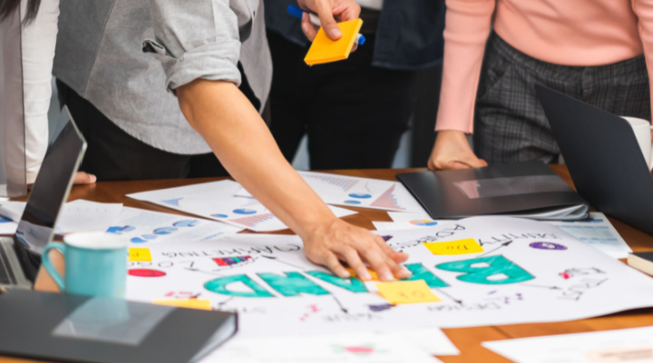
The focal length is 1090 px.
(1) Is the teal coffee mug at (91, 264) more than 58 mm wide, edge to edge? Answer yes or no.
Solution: yes
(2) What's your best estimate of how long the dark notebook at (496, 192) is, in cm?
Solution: Looks like 30.4 cm.
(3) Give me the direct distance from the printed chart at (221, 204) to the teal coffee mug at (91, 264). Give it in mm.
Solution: Around 457 mm.
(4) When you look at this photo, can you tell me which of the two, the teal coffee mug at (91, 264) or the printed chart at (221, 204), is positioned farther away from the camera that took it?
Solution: The farther one is the printed chart.
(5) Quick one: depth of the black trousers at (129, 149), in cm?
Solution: Looks like 176.9 cm.
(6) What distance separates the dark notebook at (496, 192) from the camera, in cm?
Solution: 171.4 cm, roughly.
